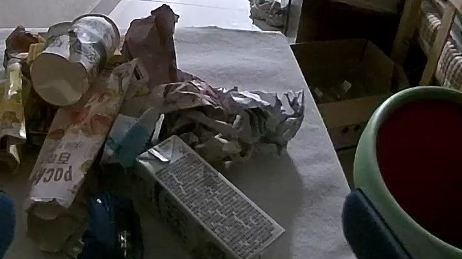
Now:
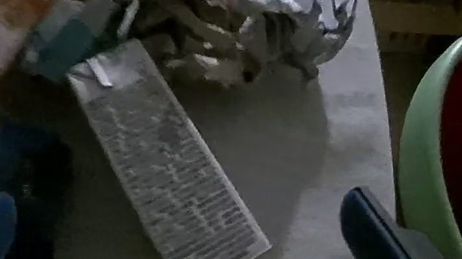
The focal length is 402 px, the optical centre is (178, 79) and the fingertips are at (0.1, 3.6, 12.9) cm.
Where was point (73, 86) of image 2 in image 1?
[142, 165]
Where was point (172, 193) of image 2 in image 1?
[220, 211]
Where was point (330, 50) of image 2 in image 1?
[292, 128]
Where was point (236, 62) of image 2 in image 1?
[236, 143]
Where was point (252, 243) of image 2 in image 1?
[273, 229]
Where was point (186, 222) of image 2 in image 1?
[232, 225]
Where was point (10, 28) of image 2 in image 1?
[89, 136]
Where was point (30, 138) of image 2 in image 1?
[117, 201]
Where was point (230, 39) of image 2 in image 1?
[230, 127]
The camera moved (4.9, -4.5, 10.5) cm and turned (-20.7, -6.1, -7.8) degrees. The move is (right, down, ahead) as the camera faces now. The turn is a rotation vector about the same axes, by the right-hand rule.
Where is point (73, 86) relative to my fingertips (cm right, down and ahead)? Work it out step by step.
Match in image 1: (142, 165)
Lens distortion: small
Without the rotation = (142, 165) rotated by (20.7, 6.1, 7.8) degrees = (184, 16)
Shift in x = 184 - 73 = 111 px
Pixels from centre = 184 - 178 = 6 px
Depth = (focal length × move right - pixels from centre × move ahead) / shift = (402 × 4.9 - 6 × 10.5) / 111 = (1969.8 - 63) / 111 = 1906.8 / 111 = 17.2 cm
Right of the camera = (x - centre x) × depth / focal length = (73 - 178) × 17.2 / 402 = -4.5 cm
Down from the camera = (y - centre y) × depth / focal length = (86 - 79) × 17.2 / 402 = 0.3 cm
Offset = (right, down, depth) - fingertips = (-4.5, 0.3, 17.2) - (0.1, 3.6, 12.9) = (-4.6, -3.3, 4.3) cm
If I closed now, would that point be between the fingertips? no
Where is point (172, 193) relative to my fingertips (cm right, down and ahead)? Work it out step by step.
Match in image 1: (220, 211)
Lens distortion: small
Without the rotation = (220, 211) rotated by (20.7, 6.1, 7.8) degrees = (253, 70)
Shift in y = 70 - 193 = -123 px
Pixels from centre = 70 - 79 = -9 px
Depth = (focal length × move down - pixels from centre × move ahead) / shift = (402 × (-4.5) - (-9) × 10.5) / (-123) = (-1809 - (-94.5)) / (-123) = -1714.5 / (-123) = 13.9 cm
Right of the camera = (x - centre x) × depth / focal length = (172 - 178) × 13.9 / 402 = -0.2 cm
Down from the camera = (y - centre y) × depth / focal length = (193 - 79) × 13.9 / 402 = 3.9 cm
Offset = (right, down, depth) - fingertips = (-0.2, 3.9, 13.9) - (0.1, 3.6, 12.9) = (-0.3, 0.3, 1.0) cm
If I closed now, would that point be between the fingertips? maybe
